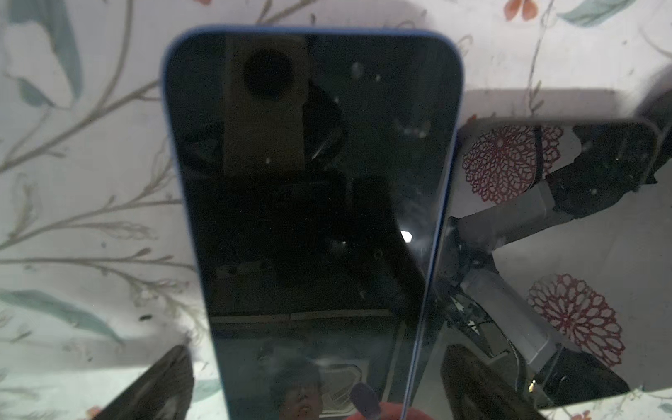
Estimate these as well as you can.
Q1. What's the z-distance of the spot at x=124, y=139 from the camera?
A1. 66 mm.

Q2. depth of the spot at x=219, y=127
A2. 67 mm.

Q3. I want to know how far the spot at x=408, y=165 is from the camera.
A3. 80 mm.

